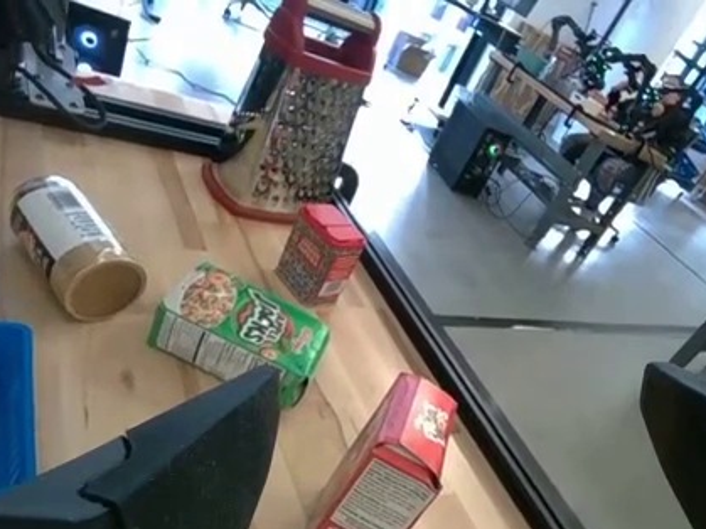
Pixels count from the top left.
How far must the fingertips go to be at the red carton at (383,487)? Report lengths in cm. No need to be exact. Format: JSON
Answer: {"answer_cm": 20}
